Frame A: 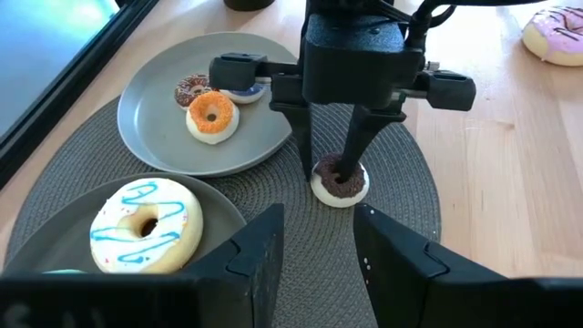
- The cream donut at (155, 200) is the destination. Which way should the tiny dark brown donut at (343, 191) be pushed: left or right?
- Left
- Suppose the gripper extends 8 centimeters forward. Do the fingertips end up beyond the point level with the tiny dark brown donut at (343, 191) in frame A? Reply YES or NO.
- NO
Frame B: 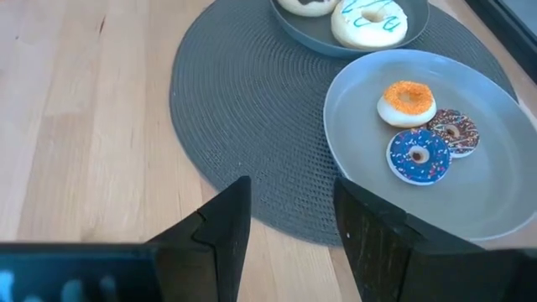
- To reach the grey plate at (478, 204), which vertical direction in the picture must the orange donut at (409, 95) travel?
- Down
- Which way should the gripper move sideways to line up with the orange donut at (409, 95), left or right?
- Right
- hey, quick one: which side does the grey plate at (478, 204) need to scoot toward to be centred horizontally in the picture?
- Left
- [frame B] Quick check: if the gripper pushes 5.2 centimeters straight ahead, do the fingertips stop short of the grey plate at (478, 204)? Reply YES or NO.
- YES
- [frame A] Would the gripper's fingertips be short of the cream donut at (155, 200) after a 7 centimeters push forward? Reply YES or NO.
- YES
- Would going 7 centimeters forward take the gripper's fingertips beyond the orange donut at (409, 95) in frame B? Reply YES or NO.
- NO
